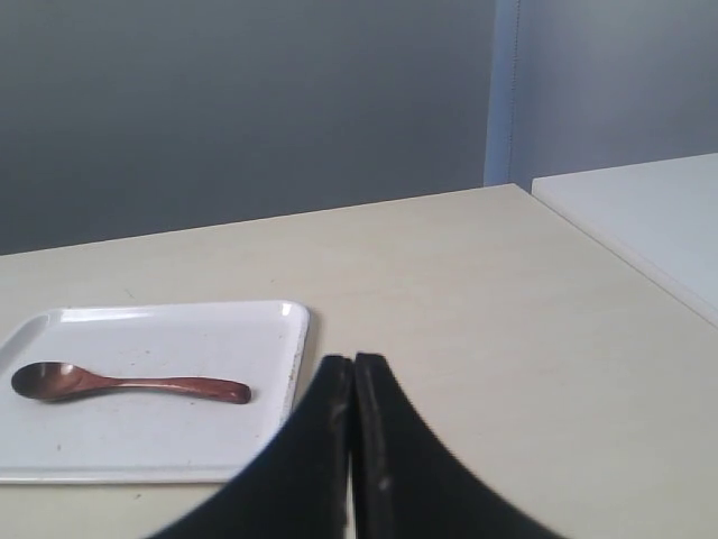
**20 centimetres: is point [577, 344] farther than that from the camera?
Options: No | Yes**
Yes

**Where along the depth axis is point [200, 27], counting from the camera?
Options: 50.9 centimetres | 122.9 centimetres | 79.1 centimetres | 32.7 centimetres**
79.1 centimetres

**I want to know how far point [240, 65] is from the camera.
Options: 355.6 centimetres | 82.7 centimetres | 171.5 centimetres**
82.7 centimetres

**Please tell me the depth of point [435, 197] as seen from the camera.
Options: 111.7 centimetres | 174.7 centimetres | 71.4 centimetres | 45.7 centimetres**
71.4 centimetres

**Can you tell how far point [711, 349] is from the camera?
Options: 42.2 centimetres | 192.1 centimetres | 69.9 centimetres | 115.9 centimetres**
42.2 centimetres

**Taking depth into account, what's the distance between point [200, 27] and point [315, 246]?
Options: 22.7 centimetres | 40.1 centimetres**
40.1 centimetres

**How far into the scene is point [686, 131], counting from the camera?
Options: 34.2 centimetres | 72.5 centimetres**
72.5 centimetres

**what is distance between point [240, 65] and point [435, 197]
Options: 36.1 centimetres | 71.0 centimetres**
36.1 centimetres

